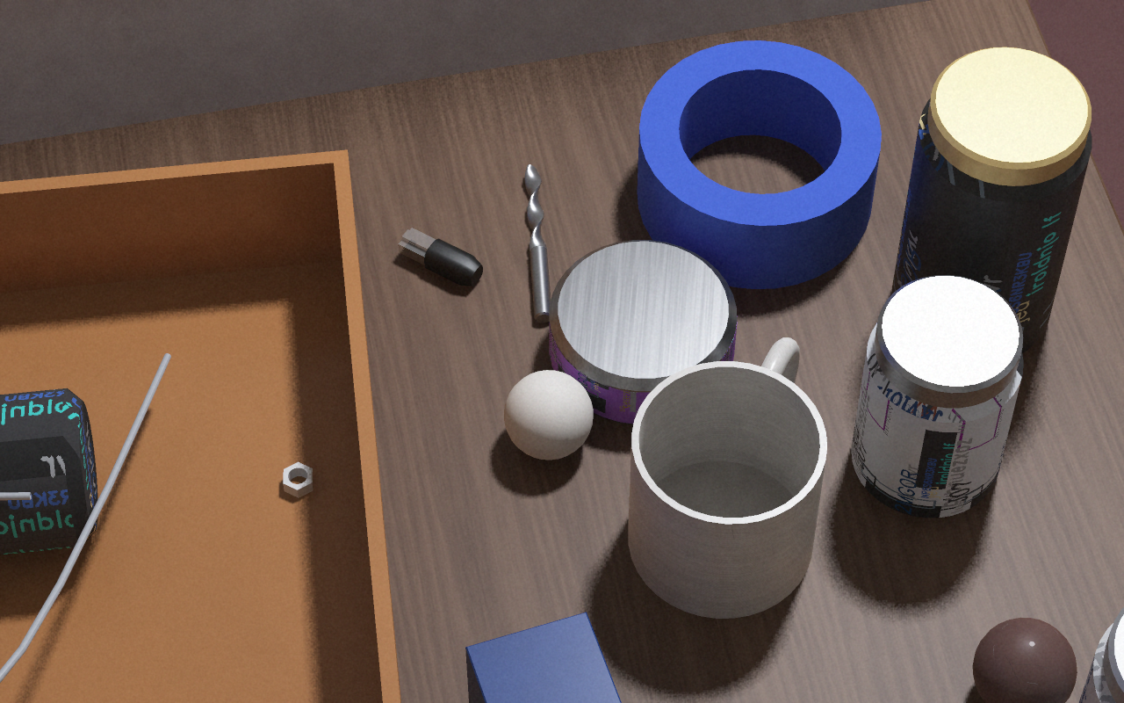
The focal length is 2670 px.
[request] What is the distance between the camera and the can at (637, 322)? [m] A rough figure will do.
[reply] 1.20 m
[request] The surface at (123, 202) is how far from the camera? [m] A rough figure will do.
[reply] 1.20 m
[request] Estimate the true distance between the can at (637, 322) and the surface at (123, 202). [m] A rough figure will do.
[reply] 0.24 m
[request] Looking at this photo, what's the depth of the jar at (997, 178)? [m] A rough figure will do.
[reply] 1.12 m
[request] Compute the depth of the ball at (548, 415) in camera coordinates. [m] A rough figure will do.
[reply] 1.17 m
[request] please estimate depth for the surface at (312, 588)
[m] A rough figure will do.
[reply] 1.15 m
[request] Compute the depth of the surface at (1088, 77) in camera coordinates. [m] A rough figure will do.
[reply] 2.58 m
